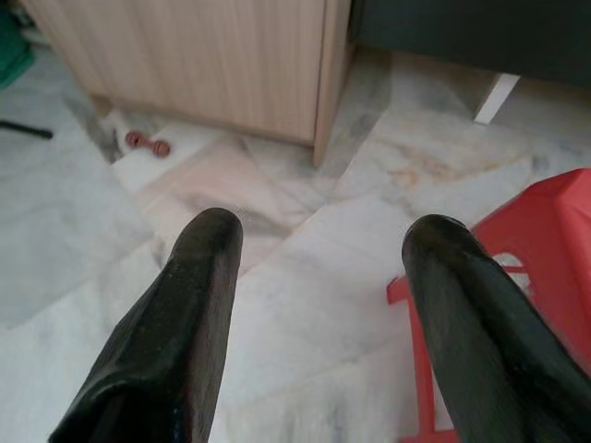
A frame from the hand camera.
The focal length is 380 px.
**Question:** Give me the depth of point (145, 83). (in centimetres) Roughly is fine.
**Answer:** 80 cm

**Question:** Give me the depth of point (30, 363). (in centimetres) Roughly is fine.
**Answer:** 69 cm

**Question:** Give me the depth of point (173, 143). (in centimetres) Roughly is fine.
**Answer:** 92 cm

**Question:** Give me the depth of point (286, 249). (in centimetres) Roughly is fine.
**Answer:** 80 cm

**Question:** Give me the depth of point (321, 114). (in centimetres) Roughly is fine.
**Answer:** 74 cm

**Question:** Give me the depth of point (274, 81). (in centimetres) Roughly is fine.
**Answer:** 70 cm

